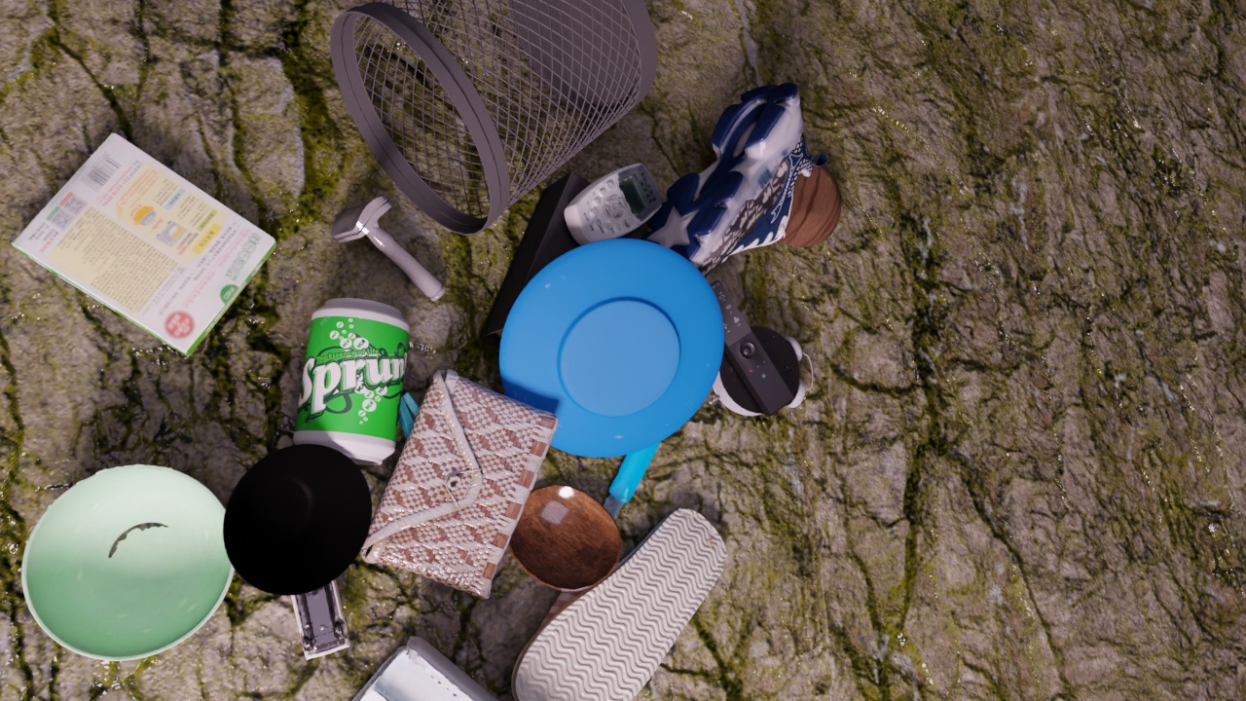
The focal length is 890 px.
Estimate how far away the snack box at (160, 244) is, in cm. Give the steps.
Edges: (59, 188), (232, 302)
Actual size parallel to the image plane ≈ 18.6 cm
Size in the image = √((232 - 59)² + (302 - 188)²) = 207 px
Depth = focal length · actual size / size in the image = 890 · 18.6 / 207 = 80.0 cm
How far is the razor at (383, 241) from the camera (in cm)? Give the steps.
Edges: (335, 220), (445, 290)
Actual size parallel to the image plane ≈ 12.5 cm
Size in the image = √((445 - 335)² + (290 - 220)²) = 130 px
Depth = focal length · actual size / size in the image = 890 · 12.5 / 130 = 85.6 cm
